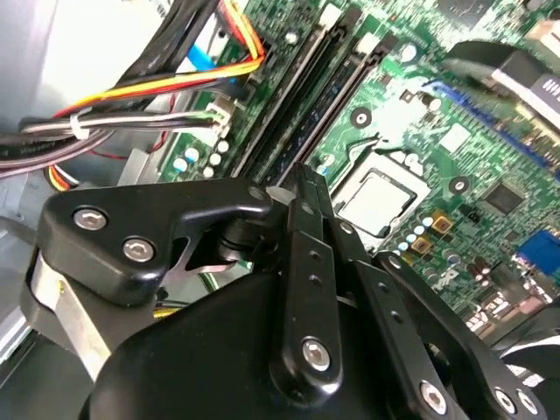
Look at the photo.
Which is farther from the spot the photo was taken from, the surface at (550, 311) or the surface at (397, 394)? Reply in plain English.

Comparing the surface at (550, 311) with the surface at (397, 394), the object at greater depth is the surface at (550, 311).

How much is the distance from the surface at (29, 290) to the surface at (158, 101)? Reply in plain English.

Going straight from the surface at (29, 290) to the surface at (158, 101) covers 14.2cm.

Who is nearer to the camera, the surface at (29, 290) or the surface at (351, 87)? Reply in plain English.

The surface at (29, 290) and the surface at (351, 87) differ in depth, and the closer of them is the surface at (29, 290).

